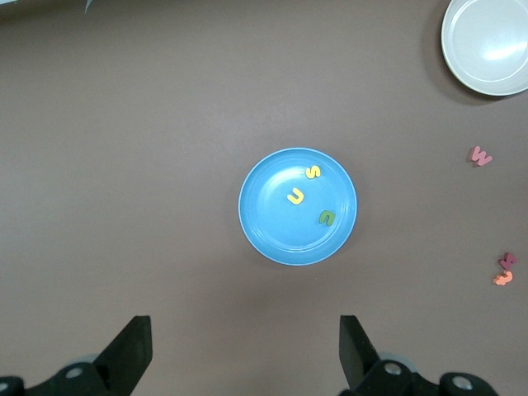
The remaining forward travel before the fingers are even with the blue plate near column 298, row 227 is 39cm.
In the left-right direction, the blue plate is displaced from the claw by 6cm to the right.
